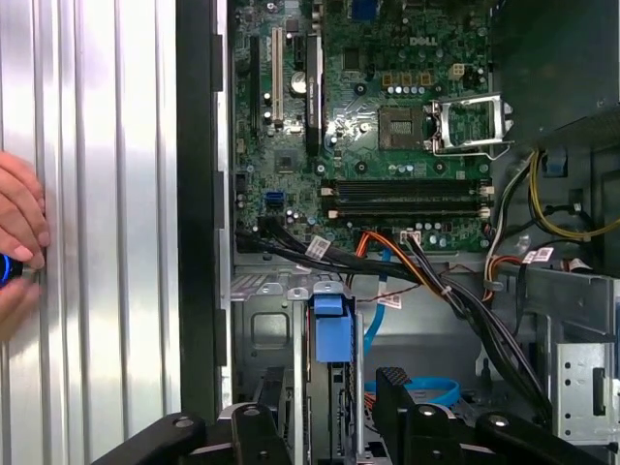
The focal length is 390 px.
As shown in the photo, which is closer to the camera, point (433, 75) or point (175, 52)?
point (175, 52)

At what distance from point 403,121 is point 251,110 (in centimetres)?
14.4

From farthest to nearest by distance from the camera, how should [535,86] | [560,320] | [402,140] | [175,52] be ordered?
1. [402,140]
2. [535,86]
3. [560,320]
4. [175,52]

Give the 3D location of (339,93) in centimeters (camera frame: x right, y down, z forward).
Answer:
(3.0, -13.6, 36.5)

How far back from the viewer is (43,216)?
37.1cm

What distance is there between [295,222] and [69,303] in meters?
0.241

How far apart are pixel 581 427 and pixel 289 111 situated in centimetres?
32.1

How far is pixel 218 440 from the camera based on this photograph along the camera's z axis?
0.103m

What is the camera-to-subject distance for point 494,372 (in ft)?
1.068

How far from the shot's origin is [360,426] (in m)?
0.232

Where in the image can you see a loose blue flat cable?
(426, 390)

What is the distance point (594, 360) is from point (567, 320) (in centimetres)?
4.4

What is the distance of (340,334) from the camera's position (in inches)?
8.86

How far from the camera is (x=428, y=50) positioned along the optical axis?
36.5cm

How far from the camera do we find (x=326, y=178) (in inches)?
14.33

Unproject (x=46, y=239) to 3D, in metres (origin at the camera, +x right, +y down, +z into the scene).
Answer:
(-0.256, 0.003, 0.373)

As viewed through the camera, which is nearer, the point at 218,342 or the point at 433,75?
the point at 218,342

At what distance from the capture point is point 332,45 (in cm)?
36.5
